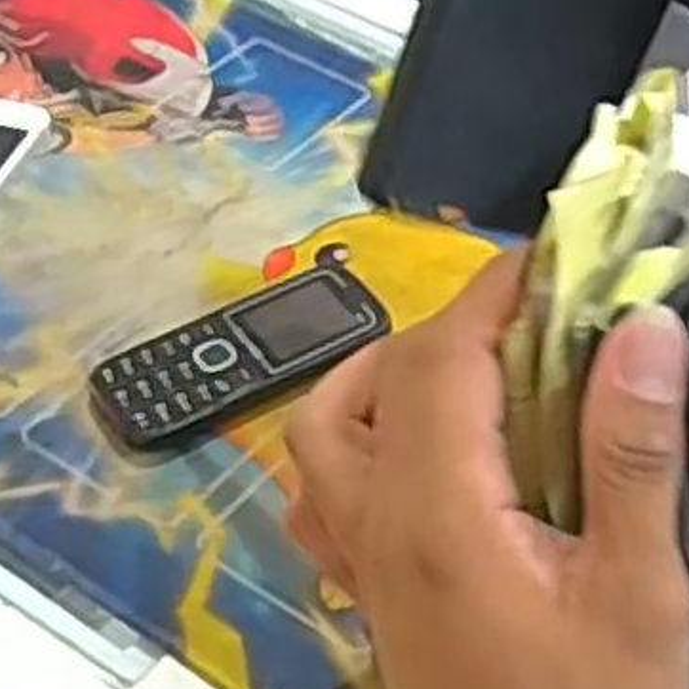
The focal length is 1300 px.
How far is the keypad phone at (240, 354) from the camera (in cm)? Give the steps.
Opposite edges: (99, 424), (376, 297)
True size across the line of sight: about 11.7 cm
Size in the image = sqrt((376 - 99)^2 + (424 - 297)^2) = 305 px
Depth = focal length * true size / size in the image = 1300 * 11.7 / 305 = 49.9 cm
